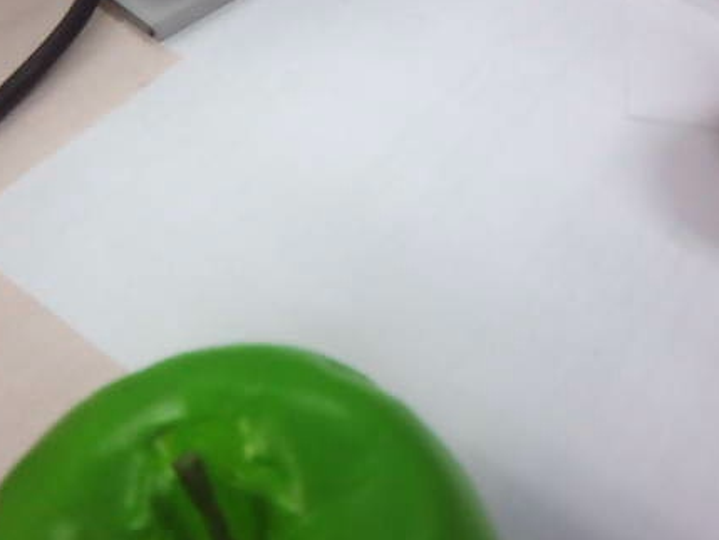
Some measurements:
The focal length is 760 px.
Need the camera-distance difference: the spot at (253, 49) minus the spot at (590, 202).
3.5 cm
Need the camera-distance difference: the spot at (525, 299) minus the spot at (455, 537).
9.8 cm
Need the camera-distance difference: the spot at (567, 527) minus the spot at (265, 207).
-4.9 cm
